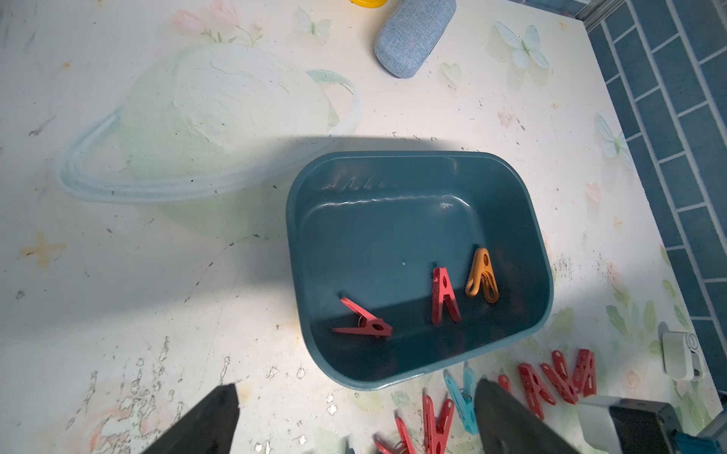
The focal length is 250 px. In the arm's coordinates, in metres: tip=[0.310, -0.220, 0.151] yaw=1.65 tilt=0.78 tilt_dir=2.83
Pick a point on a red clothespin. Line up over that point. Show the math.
Red clothespin: at (443, 294)
Spot straight below the gripper: (314, 354)
Gap right in the image: about 0.142 m
Gap up in the image: about 0.040 m
Image right, in the arm's axes = (cos(yaw), sin(yaw)) = (cos(1.65), sin(1.65)) = (-0.079, 0.997)
Image up, in the arm's axes = (-sin(yaw), cos(yaw)) = (-0.997, -0.079)
Move = gap right * image right + gap up * image up = 0.142 * (-0.079, 0.997) + 0.040 * (-0.997, -0.079) = (-0.051, 0.138) m
New position = tip + move = (0.310, -0.220) + (-0.051, 0.138) = (0.259, -0.082) m
Distance to move = sqrt((-0.051)^2 + 0.138^2) = 0.147 m
Already lined up (within 0.02 m)? 0.147 >= 0.02, so no
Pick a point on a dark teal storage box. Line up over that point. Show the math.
Dark teal storage box: at (387, 215)
Spot straight below the gripper: (314, 354)
Gap right in the image: about 0.086 m
Gap up in the image: about 0.118 m
Image right, in the arm's axes = (cos(yaw), sin(yaw)) = (cos(1.65), sin(1.65)) = (-0.079, 0.997)
Image up, in the arm's axes = (-sin(yaw), cos(yaw)) = (-0.997, -0.079)
Move = gap right * image right + gap up * image up = 0.086 * (-0.079, 0.997) + 0.118 * (-0.997, -0.079) = (-0.124, 0.076) m
New position = tip + move = (0.310, -0.220) + (-0.124, 0.076) = (0.186, -0.144) m
Distance to move = sqrt((-0.124)^2 + 0.076^2) = 0.145 m
Already lined up (within 0.02 m)? 0.145 >= 0.02, so no
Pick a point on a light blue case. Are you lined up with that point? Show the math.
Light blue case: at (407, 38)
Spot straight below the gripper: (314, 354)
Gap right in the image: about 0.101 m
Gap up in the image: about 0.308 m
Image right, in the arm's axes = (cos(yaw), sin(yaw)) = (cos(1.65), sin(1.65)) = (-0.079, 0.997)
Image up, in the arm's axes = (-sin(yaw), cos(yaw)) = (-0.997, -0.079)
Move = gap right * image right + gap up * image up = 0.101 * (-0.079, 0.997) + 0.308 * (-0.997, -0.079) = (-0.315, 0.076) m
New position = tip + move = (0.310, -0.220) + (-0.315, 0.076) = (-0.005, -0.144) m
Distance to move = sqrt((-0.315)^2 + 0.076^2) = 0.324 m
Lined up (within 0.02 m)? 0.324 >= 0.02, so no
